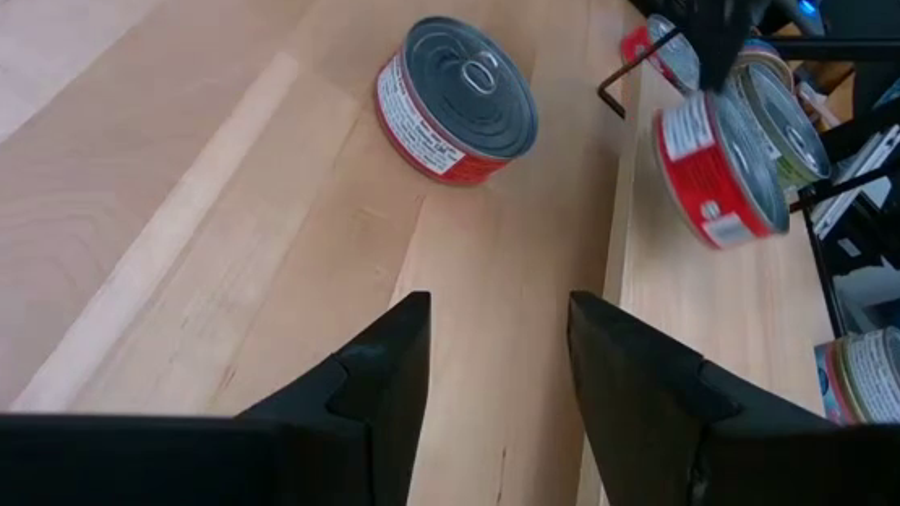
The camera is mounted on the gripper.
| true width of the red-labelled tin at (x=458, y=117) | 3.0 inches |
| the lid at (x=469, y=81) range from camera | 10.7 inches |
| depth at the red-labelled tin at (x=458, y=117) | 10.0 inches |
